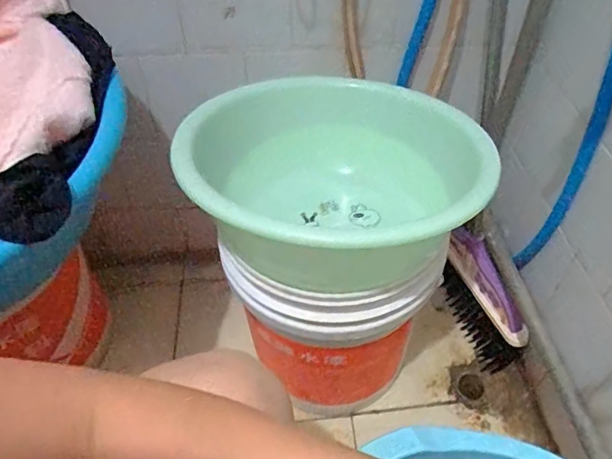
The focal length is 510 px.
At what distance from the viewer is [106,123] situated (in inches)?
20.66

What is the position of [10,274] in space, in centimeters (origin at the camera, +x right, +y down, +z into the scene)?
(-26.0, 4.0, 46.8)

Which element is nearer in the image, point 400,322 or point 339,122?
point 400,322

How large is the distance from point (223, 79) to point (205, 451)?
2.187 ft

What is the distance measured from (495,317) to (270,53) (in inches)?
22.28

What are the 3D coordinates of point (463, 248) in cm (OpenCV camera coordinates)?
(28.4, 3.4, 89.1)

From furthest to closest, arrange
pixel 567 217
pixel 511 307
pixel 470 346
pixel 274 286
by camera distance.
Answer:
pixel 470 346, pixel 511 307, pixel 567 217, pixel 274 286

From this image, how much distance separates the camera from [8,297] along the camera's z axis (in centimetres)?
50.3

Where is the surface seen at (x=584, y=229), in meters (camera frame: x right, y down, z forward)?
(0.375, 0.000, 0.655)

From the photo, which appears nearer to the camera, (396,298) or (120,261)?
(396,298)

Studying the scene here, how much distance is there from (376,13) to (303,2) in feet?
0.391

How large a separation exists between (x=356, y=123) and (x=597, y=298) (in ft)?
1.319

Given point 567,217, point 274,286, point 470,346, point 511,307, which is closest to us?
point 274,286

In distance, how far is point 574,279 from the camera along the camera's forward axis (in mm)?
684

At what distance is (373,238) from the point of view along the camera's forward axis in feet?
1.480

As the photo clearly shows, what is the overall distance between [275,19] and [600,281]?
1.872ft

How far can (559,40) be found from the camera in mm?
693

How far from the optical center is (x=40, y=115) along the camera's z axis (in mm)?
515

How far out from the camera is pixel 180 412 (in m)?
0.262

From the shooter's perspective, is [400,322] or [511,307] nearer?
[400,322]

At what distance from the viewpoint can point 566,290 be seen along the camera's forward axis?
699 mm

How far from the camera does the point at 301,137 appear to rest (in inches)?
27.98

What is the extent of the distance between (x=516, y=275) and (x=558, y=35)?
0.372m
